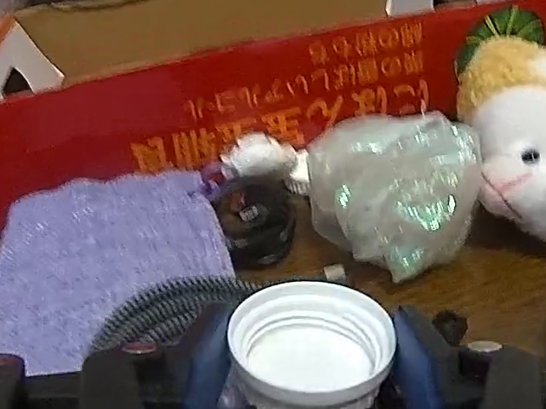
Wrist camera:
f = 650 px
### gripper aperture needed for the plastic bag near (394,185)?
2.4 in

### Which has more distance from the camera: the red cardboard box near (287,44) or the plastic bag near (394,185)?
the red cardboard box

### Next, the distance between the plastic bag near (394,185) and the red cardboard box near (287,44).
3.9 in

